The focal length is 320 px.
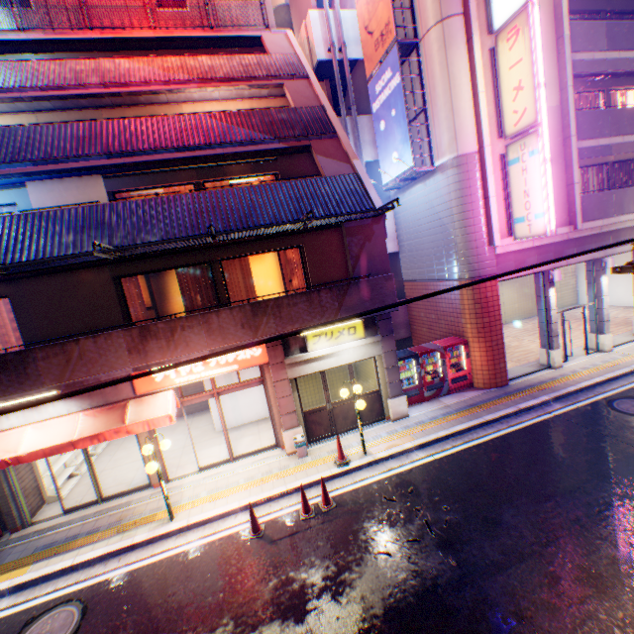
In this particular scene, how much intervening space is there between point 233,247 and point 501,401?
1097 cm

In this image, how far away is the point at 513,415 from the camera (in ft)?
35.9

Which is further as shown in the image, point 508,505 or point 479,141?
point 479,141

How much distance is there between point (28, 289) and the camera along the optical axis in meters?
8.88

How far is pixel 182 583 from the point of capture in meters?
6.99

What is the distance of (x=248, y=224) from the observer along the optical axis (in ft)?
29.9

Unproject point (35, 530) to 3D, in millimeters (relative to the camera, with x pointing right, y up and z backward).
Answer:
(-8314, -6298, -9352)

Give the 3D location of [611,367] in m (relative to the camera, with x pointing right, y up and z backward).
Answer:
(11.79, -2.00, -12.68)

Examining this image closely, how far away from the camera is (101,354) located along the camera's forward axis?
27.2ft

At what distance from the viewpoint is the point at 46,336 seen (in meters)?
9.09

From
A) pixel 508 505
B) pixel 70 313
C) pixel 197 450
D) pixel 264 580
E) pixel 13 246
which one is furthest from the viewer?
pixel 197 450

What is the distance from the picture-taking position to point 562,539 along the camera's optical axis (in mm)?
6367

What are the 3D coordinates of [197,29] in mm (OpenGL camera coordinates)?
(-5128, 12362, -13617)

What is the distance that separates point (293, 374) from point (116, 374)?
5.06 m

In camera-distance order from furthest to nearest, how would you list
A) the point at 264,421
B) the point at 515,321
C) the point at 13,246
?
the point at 515,321 > the point at 264,421 > the point at 13,246

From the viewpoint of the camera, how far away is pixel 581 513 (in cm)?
684

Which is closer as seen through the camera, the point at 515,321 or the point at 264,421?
the point at 264,421

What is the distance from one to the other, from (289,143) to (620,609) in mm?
13624

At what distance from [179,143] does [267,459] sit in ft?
35.7

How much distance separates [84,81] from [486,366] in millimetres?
18269

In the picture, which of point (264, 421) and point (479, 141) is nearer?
point (479, 141)

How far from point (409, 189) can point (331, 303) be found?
809cm

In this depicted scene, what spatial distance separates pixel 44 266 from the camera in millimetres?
7918
